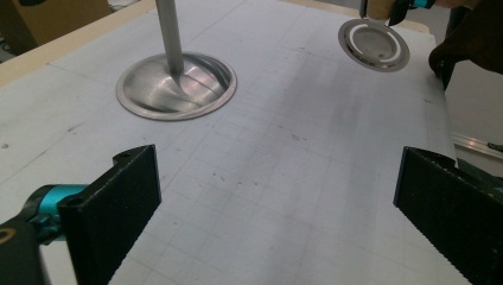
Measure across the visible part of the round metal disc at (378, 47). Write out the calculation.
Actual size ≈ 7.4 cm
Edge pixels: (338, 34), (408, 57)
Size in pixels = √((408 − 338)² + (57 − 34)²) = 74 px
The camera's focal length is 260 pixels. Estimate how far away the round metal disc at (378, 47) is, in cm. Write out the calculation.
Distance = focal length × actual size / size in pixels = 260 × 7.4 / 74 = 26.0 cm
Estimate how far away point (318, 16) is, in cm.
50.8
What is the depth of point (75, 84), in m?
0.32
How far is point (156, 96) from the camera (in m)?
0.30
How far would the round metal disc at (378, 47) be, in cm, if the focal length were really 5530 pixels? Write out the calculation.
Distance = focal length × actual size / size in pixels = 5530 × 7.4 / 74 = 553.0 cm
